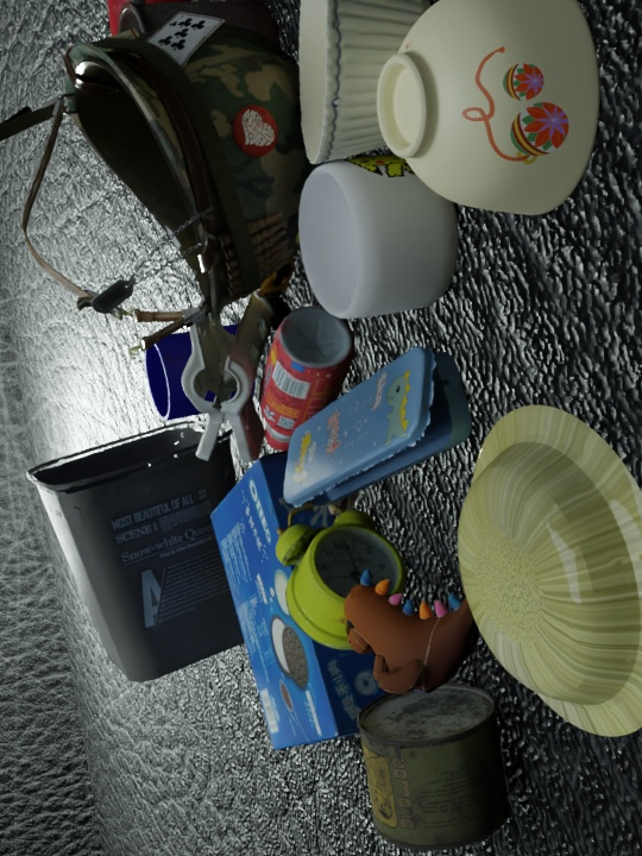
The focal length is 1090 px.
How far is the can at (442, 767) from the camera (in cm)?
70.5
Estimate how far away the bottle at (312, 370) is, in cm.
83.8
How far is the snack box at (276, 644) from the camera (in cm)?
96.6
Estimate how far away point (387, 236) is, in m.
0.629
